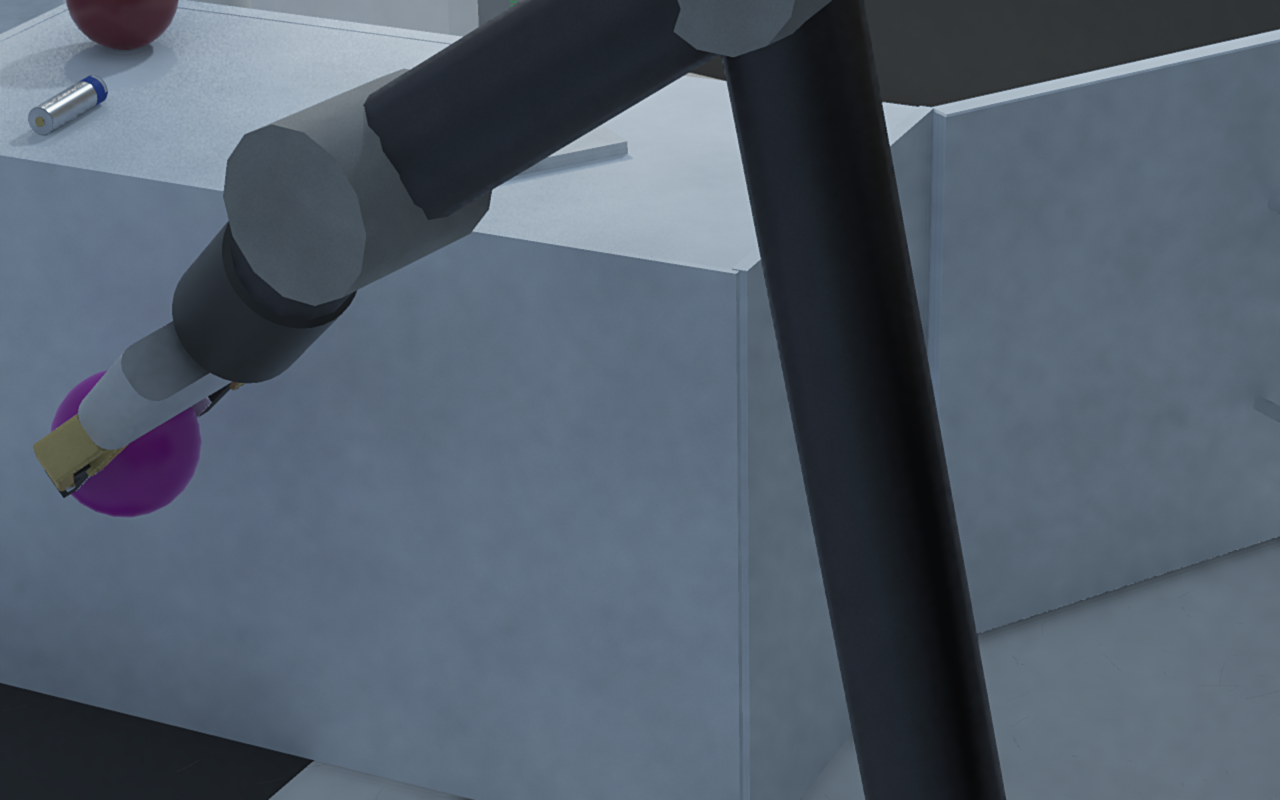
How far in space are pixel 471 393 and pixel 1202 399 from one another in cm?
44.7

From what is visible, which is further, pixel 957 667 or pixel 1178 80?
pixel 1178 80

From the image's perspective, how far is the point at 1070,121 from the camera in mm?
1471

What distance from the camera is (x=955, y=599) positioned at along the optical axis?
3.573 feet

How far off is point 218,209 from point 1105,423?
1.590ft

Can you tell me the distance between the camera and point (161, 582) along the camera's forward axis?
1.47m

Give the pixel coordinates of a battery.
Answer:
[67,105]

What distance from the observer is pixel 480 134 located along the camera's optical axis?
3.453 feet

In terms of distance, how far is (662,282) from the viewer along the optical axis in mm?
1273

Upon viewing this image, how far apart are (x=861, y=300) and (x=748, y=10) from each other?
0.11 meters

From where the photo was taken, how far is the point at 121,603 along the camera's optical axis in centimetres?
148.4

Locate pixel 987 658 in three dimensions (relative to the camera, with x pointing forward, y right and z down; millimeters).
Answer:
(1549, 179, 133)

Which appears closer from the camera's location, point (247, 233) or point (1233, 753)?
point (247, 233)

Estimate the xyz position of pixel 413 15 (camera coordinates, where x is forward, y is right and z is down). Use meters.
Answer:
(2.638, -0.199, -0.338)

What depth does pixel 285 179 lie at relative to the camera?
106.5 cm

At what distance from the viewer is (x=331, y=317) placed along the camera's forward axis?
1154 millimetres

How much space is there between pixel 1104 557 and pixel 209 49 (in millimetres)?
539

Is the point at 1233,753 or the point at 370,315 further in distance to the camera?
the point at 1233,753
